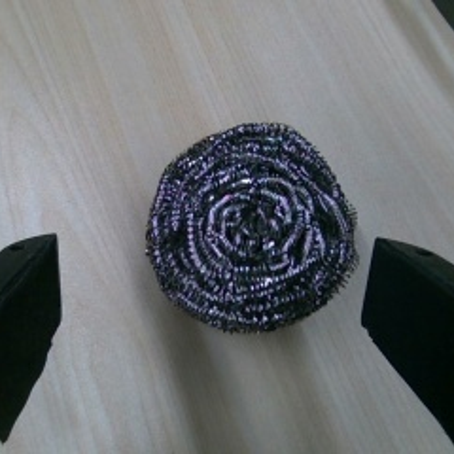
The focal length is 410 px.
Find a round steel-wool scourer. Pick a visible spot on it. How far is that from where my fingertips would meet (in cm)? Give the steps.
Where the fingertips would meet: pixel (204, 250), depth ≈ 11.2 cm
Round steel-wool scourer: pixel (250, 250), depth ≈ 10.5 cm
Ahead = object depth - fingertip depth = 10.5 - 11.2 = -0.7 cm
Right of the fingertips ≈ 1.1 cm
Down from the fingertips ≈ 0.0 cm
Distance = √(ahead² + right² + down²) = √((-0.7)² + 1.1² + 0.0²) = 1.3 cm
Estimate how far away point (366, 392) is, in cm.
13.3
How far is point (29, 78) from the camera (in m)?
0.165
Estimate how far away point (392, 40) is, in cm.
15.4
